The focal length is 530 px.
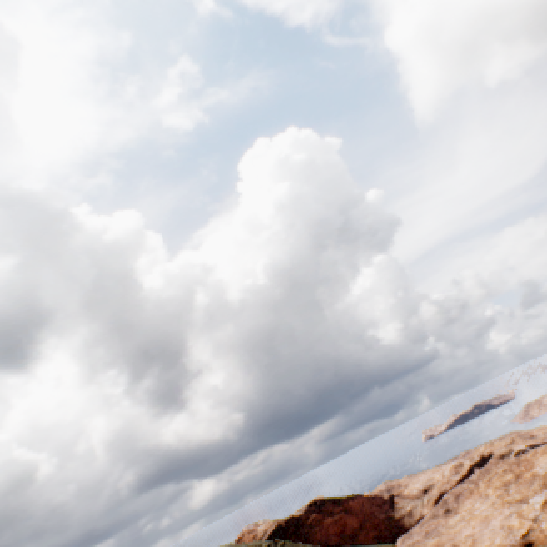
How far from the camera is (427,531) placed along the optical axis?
54310mm

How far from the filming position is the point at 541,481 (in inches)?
1952

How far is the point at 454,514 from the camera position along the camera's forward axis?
59503mm

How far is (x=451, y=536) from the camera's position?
49256mm

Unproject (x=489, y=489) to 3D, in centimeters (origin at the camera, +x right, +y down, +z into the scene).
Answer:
(2617, 2613, 6210)

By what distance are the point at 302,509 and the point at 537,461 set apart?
31.1m

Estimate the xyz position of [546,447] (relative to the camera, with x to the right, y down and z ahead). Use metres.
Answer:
(36.26, 23.26, 67.71)

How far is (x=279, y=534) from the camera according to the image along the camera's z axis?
6736 cm

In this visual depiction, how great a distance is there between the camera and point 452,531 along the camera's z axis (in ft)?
166

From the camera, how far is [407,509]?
78290mm

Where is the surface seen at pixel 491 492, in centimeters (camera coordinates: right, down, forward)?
(2590, 2605, 6096)

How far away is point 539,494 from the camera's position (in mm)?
45630

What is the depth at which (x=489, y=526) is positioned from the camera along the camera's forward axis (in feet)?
156
